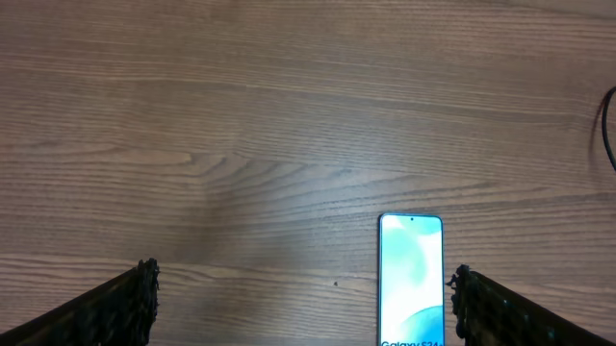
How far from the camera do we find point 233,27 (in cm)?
38.8

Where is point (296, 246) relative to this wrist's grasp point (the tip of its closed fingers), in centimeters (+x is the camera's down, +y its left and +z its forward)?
(4.9, 1.2, 25.8)

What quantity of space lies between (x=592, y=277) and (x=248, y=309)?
41.7 centimetres

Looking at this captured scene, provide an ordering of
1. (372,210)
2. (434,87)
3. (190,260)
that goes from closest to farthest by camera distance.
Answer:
(190,260) → (372,210) → (434,87)

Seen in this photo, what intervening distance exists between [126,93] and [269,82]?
0.166m

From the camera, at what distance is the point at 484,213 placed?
381 mm

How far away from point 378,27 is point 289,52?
12.4cm

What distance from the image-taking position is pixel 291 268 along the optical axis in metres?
0.349

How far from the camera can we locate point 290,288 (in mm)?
345

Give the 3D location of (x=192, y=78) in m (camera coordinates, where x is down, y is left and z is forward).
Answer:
(-0.114, 0.139, 0.373)

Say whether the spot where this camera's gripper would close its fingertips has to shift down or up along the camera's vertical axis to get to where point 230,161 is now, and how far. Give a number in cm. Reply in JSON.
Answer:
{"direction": "up", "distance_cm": 4.7}

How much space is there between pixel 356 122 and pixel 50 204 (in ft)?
1.164

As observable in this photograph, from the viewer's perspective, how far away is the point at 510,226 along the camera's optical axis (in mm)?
382

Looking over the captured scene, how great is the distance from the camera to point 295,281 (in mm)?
347

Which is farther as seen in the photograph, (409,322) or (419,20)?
(419,20)

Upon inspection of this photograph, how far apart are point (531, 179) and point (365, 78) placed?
248mm

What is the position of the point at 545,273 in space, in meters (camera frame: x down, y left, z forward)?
(0.122, -0.288, 0.377)

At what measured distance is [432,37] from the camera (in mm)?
414

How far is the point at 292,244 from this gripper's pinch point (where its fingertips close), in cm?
26.2

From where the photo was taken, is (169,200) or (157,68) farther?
(157,68)

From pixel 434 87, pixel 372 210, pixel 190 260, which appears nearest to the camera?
pixel 190 260

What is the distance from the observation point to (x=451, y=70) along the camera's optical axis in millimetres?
408

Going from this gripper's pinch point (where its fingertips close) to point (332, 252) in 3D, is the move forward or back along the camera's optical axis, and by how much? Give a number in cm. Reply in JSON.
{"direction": "forward", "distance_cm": 26.1}

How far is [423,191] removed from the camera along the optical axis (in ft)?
1.240

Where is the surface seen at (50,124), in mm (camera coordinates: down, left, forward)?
(-55, 291, 348)

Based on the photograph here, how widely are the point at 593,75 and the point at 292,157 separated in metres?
0.434
